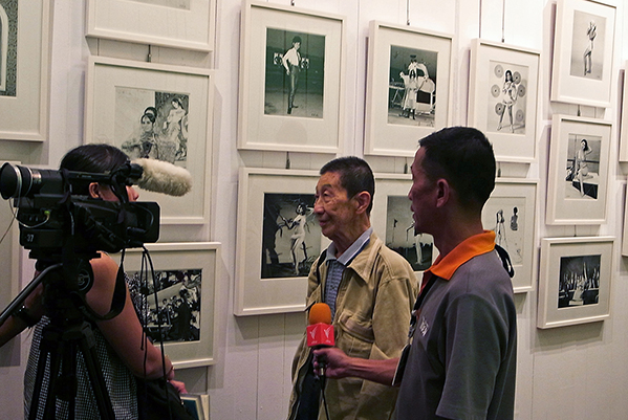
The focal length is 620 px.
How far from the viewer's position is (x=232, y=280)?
2961mm

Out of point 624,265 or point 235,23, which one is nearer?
point 235,23

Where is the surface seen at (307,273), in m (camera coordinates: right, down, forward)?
(-0.03, 0.32, 3.09)

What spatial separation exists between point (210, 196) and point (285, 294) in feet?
2.04

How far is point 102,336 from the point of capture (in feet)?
6.07

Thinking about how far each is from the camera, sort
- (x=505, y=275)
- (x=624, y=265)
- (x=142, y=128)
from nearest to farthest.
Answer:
(x=505, y=275), (x=142, y=128), (x=624, y=265)

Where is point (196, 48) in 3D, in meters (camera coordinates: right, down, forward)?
(-0.52, -0.72, 2.73)

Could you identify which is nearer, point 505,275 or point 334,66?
point 505,275

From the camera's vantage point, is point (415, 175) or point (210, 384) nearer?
point (415, 175)

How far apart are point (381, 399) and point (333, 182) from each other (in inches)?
34.0

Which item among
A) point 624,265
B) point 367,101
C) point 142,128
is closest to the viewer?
point 142,128

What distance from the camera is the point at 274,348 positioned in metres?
3.07

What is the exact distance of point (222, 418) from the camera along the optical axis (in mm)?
2951

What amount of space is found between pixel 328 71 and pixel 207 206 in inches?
36.0

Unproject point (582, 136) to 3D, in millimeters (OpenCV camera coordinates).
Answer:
(1757, -480, 3995)

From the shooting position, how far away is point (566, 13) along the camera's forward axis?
3.84 m

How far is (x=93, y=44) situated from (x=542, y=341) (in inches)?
126

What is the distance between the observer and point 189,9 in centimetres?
271

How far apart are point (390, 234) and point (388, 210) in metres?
0.13

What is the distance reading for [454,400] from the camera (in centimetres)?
162

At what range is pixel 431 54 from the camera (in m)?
3.40

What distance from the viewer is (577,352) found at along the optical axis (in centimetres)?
417

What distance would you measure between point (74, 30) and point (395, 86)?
1.62 metres
